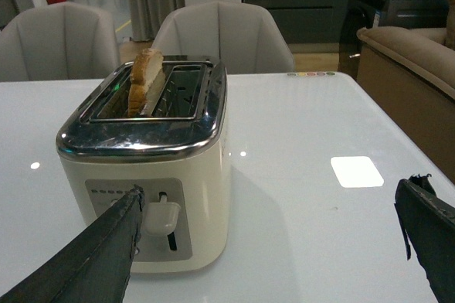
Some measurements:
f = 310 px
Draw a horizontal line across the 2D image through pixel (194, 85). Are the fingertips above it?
no

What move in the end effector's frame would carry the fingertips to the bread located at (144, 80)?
4.1in to the left; 2.3in down; 9.2in forward

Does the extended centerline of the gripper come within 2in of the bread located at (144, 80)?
no

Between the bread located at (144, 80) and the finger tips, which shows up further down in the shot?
the finger tips

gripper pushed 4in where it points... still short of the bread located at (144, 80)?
yes

